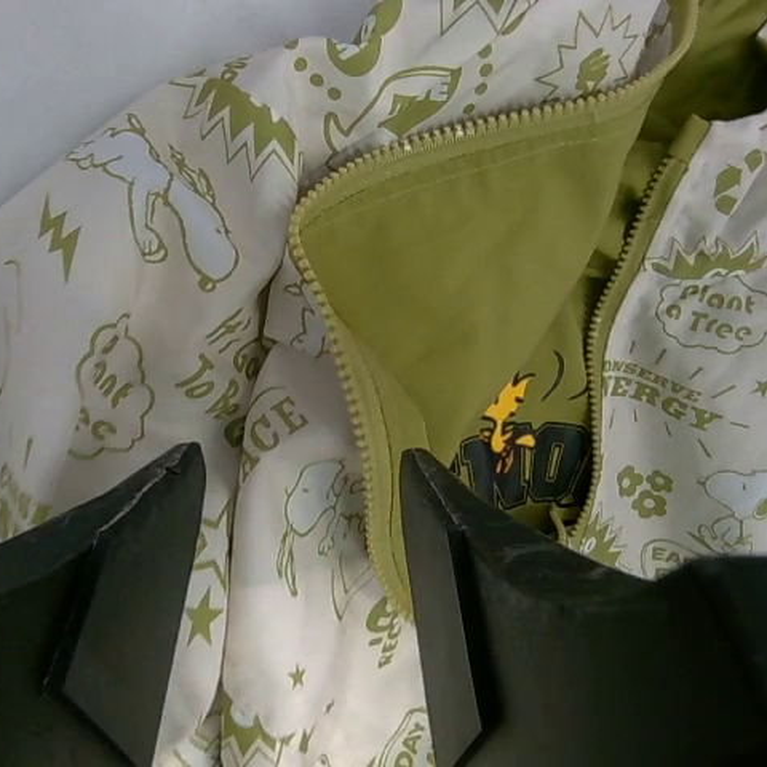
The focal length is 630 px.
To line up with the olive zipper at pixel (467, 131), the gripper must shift right.
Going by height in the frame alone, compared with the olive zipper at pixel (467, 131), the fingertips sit lower.
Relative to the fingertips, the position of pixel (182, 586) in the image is lower.
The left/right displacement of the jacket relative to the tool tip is 7 centimeters to the right.
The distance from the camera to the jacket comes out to 23 centimeters.
